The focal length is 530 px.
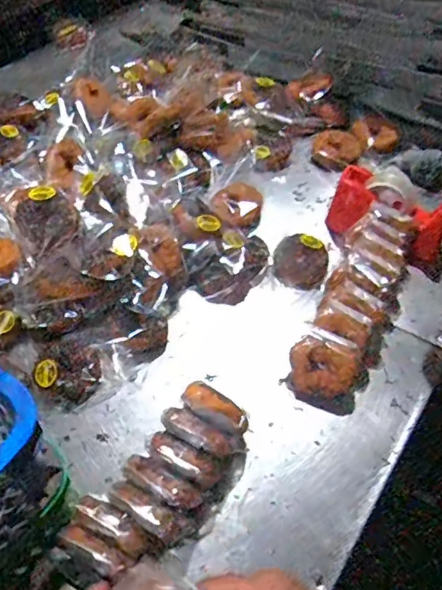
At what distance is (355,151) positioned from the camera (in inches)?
41.61

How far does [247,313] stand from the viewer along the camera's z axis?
2.726ft

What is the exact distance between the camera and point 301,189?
102.8 centimetres

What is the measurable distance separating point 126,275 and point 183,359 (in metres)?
0.150

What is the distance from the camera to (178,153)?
992mm

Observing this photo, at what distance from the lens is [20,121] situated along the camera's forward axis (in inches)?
42.21

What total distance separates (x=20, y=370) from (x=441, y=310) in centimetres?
65.7

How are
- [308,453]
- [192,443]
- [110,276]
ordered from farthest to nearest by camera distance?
[110,276] → [308,453] → [192,443]

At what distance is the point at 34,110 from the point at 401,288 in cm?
79.7

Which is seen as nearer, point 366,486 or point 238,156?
point 366,486

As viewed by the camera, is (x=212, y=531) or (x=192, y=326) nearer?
(x=212, y=531)

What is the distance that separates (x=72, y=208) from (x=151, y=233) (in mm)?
140

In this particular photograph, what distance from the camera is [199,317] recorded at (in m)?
0.814

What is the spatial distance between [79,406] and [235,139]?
1.937ft

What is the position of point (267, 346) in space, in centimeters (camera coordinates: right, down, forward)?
(6.9, 7.7, 79.0)

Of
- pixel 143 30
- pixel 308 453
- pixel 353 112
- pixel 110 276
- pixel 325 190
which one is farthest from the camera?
pixel 143 30

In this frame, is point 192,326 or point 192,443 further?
point 192,326

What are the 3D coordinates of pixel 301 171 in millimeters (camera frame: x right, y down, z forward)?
(156, -240, 1045)

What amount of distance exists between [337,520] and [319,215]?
1.731 ft

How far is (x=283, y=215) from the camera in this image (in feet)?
3.265

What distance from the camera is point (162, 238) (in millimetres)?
813

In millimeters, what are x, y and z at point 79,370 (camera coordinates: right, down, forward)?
(-204, 108, 752)

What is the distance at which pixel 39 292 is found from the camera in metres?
0.790
